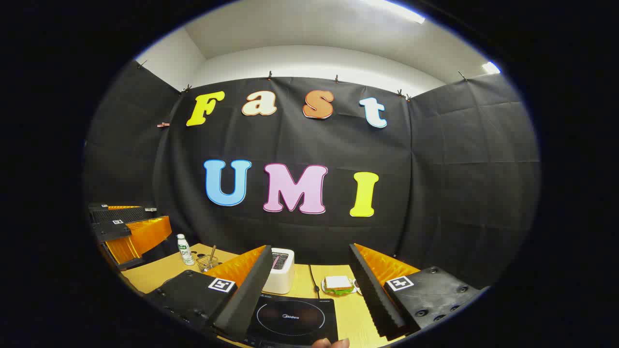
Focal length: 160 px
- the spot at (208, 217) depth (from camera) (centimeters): 82.2
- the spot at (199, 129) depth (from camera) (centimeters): 82.1
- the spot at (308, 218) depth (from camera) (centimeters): 89.2
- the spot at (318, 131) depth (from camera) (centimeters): 94.7
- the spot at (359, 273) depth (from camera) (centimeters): 9.7
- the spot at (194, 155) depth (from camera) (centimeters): 80.9
